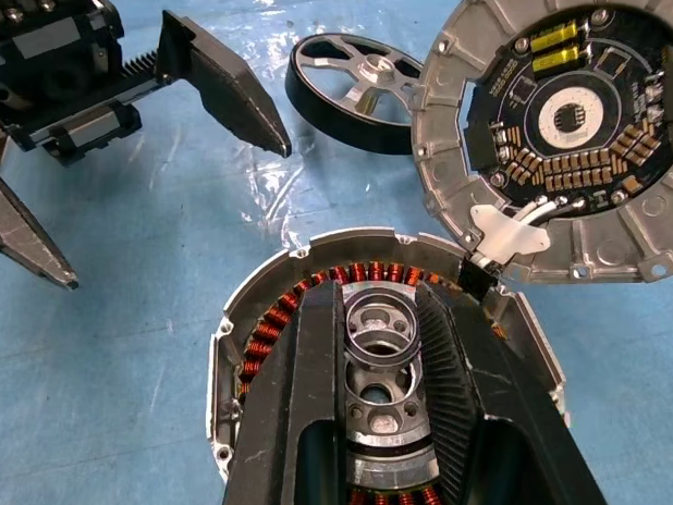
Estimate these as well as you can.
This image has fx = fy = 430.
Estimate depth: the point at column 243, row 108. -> 148 mm, roughly.
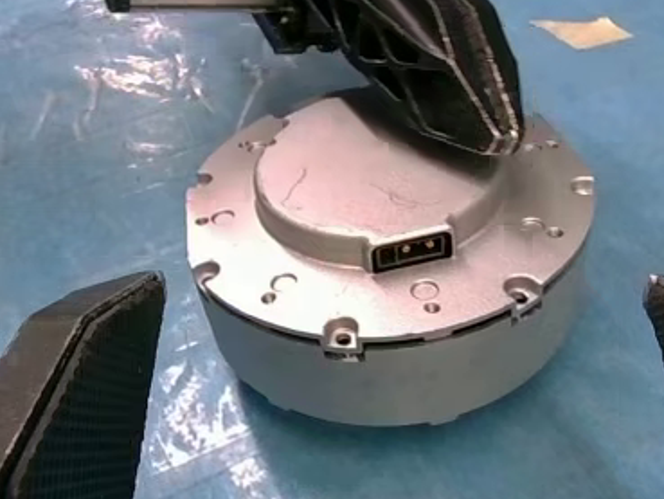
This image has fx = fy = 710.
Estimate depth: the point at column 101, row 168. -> 258 mm, roughly.
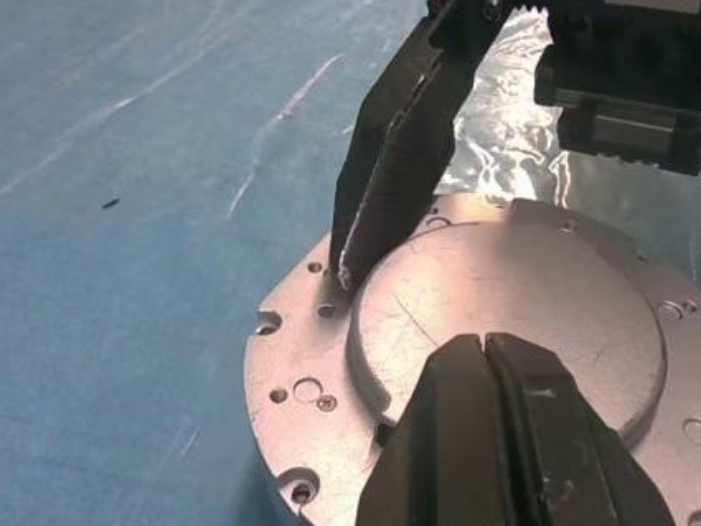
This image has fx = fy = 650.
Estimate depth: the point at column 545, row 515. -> 58 mm, roughly.
